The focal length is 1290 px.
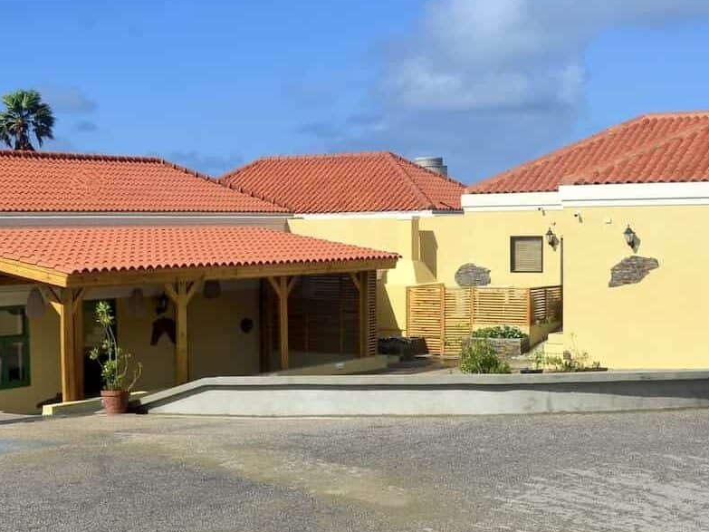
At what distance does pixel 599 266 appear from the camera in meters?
22.2

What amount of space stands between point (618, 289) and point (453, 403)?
21.1ft

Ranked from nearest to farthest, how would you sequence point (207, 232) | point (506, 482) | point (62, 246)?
point (506, 482), point (62, 246), point (207, 232)

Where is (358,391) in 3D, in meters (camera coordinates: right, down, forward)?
(0.04, 1.63, 16.93)

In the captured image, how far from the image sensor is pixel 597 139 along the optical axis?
29.8 meters

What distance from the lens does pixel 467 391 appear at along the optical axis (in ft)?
54.4

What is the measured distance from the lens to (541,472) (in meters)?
11.9

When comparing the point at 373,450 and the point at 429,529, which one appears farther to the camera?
the point at 373,450

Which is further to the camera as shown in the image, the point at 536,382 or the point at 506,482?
the point at 536,382

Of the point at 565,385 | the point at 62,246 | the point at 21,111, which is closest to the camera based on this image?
the point at 565,385

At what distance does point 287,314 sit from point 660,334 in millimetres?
7550

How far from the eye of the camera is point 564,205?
22564 mm

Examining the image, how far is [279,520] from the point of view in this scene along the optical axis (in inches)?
384

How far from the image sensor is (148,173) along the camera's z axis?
29.6m

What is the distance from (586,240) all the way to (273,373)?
585 centimetres

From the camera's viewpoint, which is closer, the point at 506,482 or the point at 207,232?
the point at 506,482

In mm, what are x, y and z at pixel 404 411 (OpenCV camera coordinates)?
(633, 1885, 16819)

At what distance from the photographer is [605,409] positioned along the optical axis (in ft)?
54.3

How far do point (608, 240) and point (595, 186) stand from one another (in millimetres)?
937

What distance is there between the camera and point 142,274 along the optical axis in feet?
63.4

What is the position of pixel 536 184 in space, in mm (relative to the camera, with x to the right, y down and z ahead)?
(3948, -1781, 28758)

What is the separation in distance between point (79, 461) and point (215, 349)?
12.3 meters

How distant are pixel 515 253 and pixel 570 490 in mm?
18059
